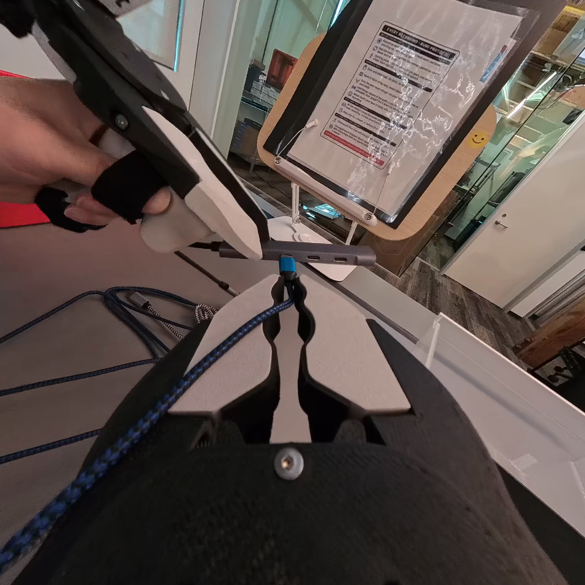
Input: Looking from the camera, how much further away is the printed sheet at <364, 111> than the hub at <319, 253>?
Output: ~0.24m
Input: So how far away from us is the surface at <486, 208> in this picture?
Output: ~3.73m
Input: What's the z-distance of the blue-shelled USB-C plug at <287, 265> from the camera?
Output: ~0.15m
